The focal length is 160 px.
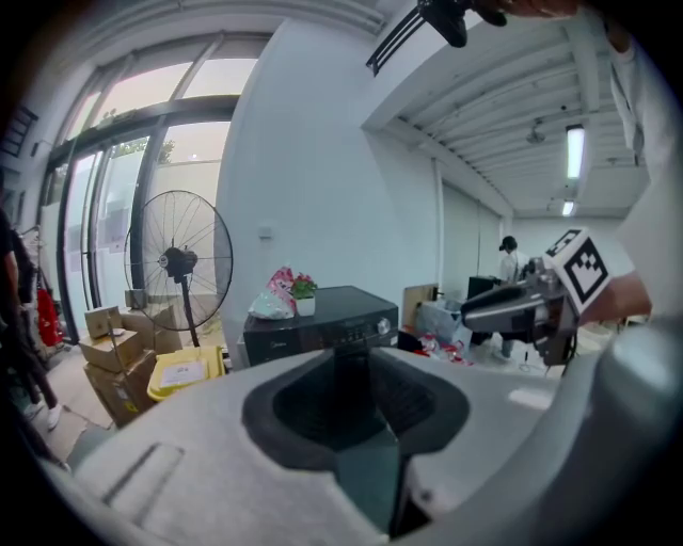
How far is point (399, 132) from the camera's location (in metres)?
1.33

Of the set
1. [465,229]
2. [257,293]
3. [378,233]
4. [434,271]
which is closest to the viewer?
[257,293]

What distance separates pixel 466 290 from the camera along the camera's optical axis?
8.494 ft

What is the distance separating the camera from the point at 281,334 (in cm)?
45.4

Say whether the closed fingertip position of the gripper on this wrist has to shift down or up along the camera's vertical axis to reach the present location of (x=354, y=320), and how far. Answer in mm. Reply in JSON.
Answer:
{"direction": "down", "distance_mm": 119}

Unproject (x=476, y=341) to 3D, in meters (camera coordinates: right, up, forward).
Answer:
(1.979, -1.076, 1.950)

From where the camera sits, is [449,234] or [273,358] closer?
[273,358]

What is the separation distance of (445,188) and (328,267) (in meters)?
2.21

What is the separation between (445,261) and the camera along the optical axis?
2.13 meters

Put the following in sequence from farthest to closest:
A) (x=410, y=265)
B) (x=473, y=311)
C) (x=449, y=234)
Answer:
(x=449, y=234) > (x=410, y=265) > (x=473, y=311)

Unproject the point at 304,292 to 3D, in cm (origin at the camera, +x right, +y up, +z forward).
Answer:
(-14.7, -7.4, 54.9)

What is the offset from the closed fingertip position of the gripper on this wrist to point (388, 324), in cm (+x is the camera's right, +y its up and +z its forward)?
(15.7, -15.5, 49.1)

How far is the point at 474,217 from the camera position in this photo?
2548 mm

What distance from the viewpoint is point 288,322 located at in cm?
49.8

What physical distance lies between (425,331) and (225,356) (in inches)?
82.13

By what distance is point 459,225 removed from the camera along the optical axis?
89.53 inches

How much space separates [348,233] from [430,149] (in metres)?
1.57

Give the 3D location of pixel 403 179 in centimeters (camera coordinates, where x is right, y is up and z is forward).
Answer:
(60.1, 97.2, 150.9)

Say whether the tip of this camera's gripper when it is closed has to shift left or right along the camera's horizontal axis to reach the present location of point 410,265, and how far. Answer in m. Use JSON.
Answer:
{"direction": "right", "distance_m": 0.668}

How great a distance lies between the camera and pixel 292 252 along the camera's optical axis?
1.13m

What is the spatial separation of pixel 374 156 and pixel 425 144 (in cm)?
71.9

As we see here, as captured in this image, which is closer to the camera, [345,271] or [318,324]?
[318,324]

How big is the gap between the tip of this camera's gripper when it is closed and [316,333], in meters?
0.42

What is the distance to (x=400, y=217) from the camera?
152.8cm

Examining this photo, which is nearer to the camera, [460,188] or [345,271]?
[345,271]

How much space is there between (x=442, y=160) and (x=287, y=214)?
6.786ft

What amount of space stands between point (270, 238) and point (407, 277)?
1.35 m
